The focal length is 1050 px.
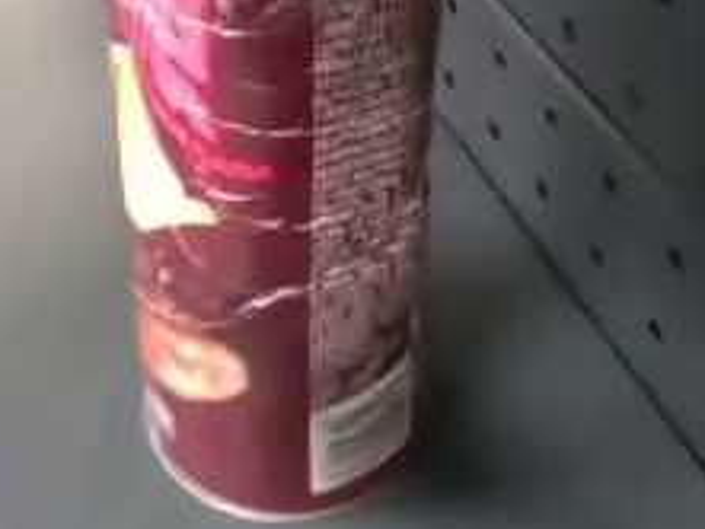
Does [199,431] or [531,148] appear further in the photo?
[531,148]

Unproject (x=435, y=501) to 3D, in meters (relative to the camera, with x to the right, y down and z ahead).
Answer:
(0.020, 0.057, 0.255)

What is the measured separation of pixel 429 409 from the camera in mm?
273

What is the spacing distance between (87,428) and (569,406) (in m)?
0.12

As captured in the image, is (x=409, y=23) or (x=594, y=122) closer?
(x=409, y=23)

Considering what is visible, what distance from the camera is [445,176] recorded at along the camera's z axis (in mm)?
330

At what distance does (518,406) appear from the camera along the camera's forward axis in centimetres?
27.2

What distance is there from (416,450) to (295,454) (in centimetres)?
5.8

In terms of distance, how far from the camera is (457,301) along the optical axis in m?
0.29

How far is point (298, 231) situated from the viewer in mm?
173

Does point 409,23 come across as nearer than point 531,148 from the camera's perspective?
Yes

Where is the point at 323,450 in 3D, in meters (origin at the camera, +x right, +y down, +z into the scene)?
(-0.006, 0.038, 0.215)

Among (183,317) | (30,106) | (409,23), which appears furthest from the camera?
(30,106)

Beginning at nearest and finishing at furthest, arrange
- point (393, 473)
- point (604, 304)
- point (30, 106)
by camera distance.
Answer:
point (393, 473), point (604, 304), point (30, 106)

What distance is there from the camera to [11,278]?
301 millimetres

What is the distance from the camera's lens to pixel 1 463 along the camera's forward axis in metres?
0.26

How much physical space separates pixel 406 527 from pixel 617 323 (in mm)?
79

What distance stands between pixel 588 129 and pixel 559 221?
1.30 inches

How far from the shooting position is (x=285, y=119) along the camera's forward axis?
15.7 centimetres

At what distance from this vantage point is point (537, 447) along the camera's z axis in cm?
26.4

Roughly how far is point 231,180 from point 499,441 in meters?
0.13

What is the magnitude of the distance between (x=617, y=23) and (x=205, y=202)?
12.4 cm

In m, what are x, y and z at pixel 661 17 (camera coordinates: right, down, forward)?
(0.067, -0.054, 0.231)
